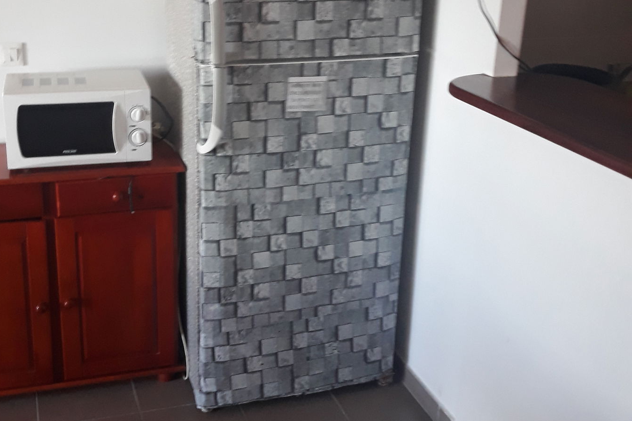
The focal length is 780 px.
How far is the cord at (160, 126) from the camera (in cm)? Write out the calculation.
Edge pixels: (156, 97), (157, 138)
Real size: about 14.9 cm
Size in the image = sqrt((157 - 156)^2 + (138 - 97)^2) = 41 px
Distance from the camera = focal length * real size / size in the image = 780 * 14.9 / 41 = 283.5 cm
